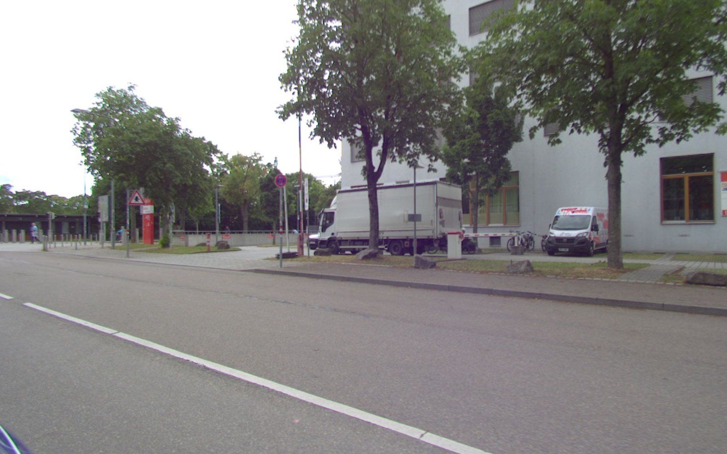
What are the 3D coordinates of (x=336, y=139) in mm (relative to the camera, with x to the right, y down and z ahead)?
(-994, -3142, 16736)

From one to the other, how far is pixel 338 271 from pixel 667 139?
31.9 feet

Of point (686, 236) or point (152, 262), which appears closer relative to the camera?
point (152, 262)

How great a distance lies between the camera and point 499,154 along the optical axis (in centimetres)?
2566

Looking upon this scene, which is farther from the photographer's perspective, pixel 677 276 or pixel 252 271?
pixel 252 271

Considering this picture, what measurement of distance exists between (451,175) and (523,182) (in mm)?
4880

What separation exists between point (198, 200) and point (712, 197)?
45267 mm

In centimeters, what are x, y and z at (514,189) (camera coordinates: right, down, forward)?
(985, -234, 2911)

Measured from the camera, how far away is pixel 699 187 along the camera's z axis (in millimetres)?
26648

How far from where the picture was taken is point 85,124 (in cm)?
3223

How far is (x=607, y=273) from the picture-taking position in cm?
1082

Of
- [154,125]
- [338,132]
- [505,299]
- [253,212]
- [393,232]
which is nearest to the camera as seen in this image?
[505,299]

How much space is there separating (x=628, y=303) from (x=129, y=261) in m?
19.9

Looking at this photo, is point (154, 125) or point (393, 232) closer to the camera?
point (393, 232)

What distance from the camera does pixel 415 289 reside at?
34.0 ft

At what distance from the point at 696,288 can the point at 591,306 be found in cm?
269

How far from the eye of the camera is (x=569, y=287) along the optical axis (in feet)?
30.0

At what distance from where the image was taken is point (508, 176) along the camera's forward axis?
25203 mm

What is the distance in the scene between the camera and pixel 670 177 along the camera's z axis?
23.4 metres

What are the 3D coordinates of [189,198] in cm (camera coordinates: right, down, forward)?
(-1792, -286, 4708)

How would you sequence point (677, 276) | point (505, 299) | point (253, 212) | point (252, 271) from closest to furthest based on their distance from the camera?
point (505, 299)
point (677, 276)
point (252, 271)
point (253, 212)

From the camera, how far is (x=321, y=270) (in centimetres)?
1379

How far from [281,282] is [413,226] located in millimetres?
10456
